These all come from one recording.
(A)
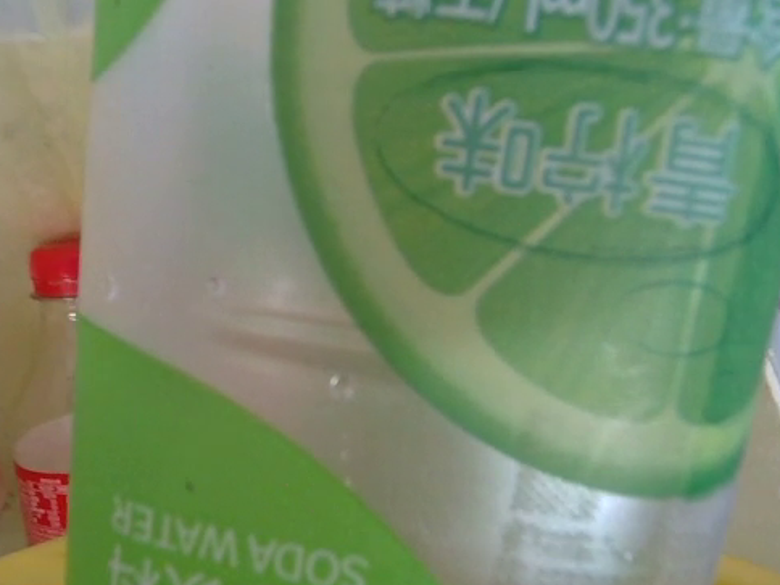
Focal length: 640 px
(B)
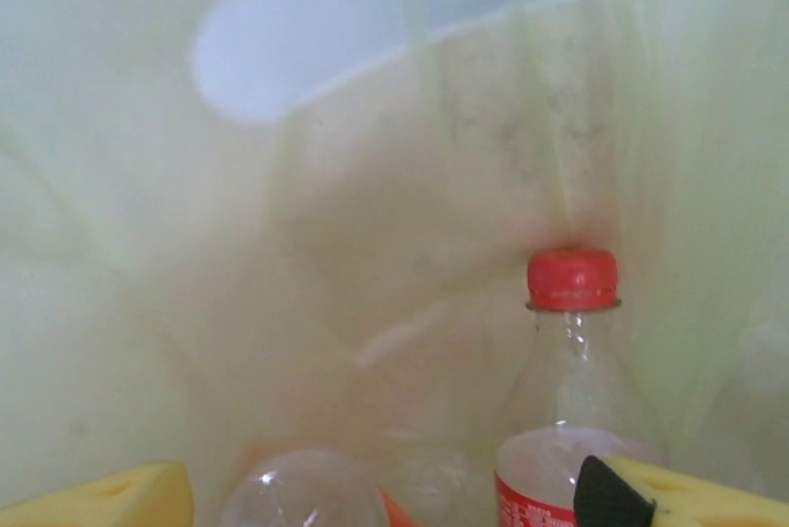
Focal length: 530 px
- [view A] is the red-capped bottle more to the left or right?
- Left
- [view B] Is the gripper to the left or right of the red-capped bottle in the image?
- Left
